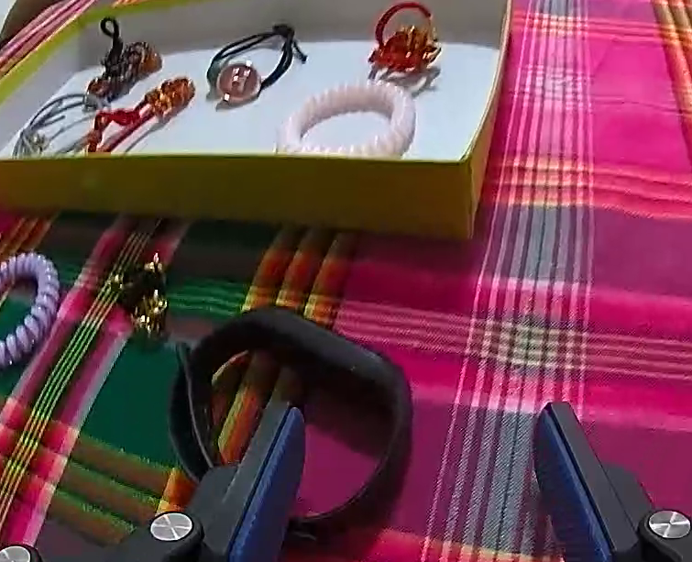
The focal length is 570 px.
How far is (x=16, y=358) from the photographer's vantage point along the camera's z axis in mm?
177

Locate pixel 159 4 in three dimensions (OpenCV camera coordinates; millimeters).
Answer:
(-117, -166, 301)

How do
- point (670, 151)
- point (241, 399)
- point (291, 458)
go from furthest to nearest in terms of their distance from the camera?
1. point (670, 151)
2. point (241, 399)
3. point (291, 458)

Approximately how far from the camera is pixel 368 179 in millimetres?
162

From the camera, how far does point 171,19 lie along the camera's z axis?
306mm

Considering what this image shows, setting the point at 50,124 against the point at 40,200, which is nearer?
the point at 40,200

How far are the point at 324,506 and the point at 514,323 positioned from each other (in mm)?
72

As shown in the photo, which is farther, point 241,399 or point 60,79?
point 60,79

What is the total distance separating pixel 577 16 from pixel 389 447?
251 millimetres

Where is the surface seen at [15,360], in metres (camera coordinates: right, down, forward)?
(-0.120, 0.028, 0.176)

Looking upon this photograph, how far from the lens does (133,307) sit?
0.576 feet

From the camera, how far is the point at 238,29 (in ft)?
0.976

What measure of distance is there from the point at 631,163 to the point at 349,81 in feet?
0.420

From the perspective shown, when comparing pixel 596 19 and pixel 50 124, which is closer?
pixel 596 19

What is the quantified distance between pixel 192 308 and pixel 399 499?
9.1 centimetres

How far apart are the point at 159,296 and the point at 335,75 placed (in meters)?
0.136

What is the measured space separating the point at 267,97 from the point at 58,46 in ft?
0.594

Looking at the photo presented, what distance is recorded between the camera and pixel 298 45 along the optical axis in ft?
0.881

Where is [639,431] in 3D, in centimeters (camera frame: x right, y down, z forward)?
(7.2, 3.8, 12.4)

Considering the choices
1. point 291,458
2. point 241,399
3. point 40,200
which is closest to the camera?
point 291,458

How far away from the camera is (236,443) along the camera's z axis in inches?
5.72

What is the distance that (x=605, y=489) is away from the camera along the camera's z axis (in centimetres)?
8.3

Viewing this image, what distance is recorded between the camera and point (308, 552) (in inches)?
4.86
